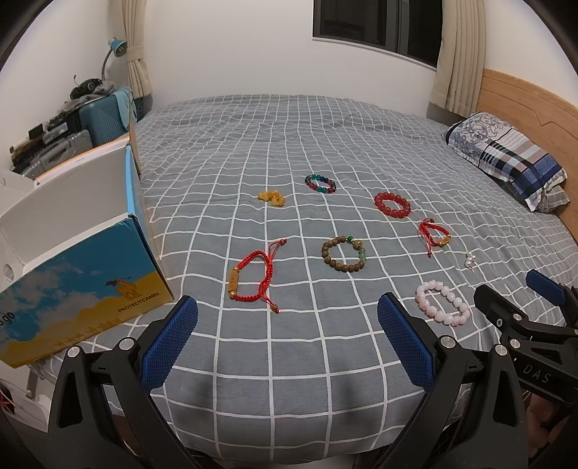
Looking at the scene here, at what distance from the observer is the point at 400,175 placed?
498 millimetres

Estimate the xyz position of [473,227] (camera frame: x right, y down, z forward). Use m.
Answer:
(0.394, -0.021, 0.350)

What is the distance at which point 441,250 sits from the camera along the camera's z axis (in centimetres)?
29.2

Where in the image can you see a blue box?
(83, 281)

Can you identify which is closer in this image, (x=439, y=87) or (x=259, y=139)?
(x=259, y=139)

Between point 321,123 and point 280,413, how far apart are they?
3.101 ft

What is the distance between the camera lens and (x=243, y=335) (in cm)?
19.1

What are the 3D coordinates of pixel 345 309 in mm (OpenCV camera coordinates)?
(60, 76, 219)

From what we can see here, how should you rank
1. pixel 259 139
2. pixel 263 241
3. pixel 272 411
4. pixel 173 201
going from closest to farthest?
pixel 272 411 → pixel 263 241 → pixel 173 201 → pixel 259 139

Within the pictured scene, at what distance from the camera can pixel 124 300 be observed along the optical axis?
0.172 m

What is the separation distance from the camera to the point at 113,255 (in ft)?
0.468

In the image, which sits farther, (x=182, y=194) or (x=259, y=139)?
(x=259, y=139)

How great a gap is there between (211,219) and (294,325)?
197 millimetres

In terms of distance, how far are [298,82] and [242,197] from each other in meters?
1.016

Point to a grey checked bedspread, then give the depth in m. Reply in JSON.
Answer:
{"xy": [289, 361], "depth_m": 0.173}

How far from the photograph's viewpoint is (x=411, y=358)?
2.69 inches

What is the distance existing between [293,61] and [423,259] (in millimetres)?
1184

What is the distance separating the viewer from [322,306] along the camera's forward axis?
223 millimetres

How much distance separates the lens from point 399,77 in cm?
93.6
